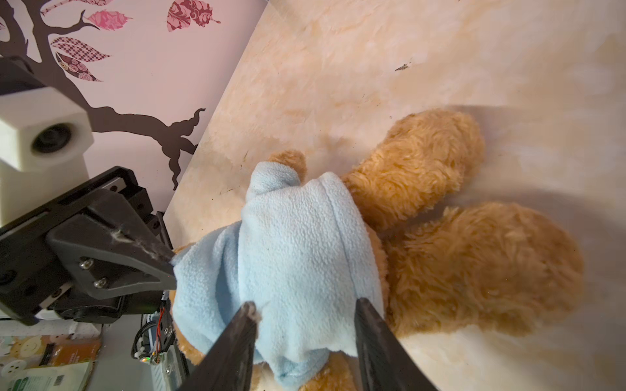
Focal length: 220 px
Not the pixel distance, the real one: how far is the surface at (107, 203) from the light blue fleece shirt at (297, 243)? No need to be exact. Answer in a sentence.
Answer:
The 3D distance between the surface at (107, 203) and the light blue fleece shirt at (297, 243) comes to 14 cm.
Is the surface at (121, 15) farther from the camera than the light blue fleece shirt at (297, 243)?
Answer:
yes
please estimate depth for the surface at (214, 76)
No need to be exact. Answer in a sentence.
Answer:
The surface at (214, 76) appears at a camera distance of 67 cm.
